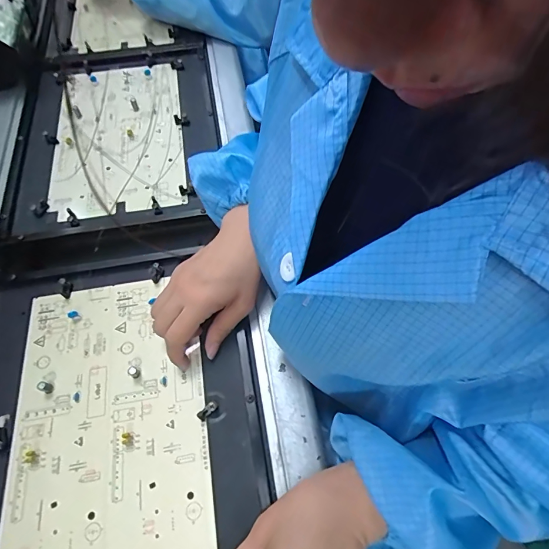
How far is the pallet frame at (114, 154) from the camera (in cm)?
53.4
